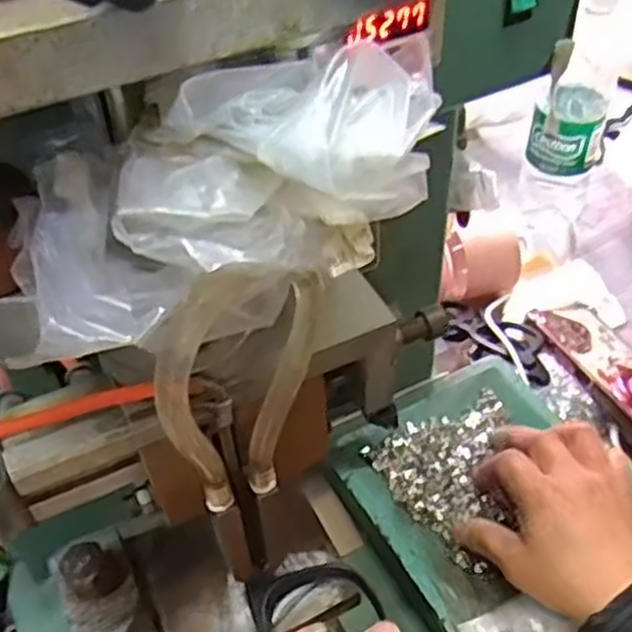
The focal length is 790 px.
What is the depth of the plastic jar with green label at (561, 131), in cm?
71.9
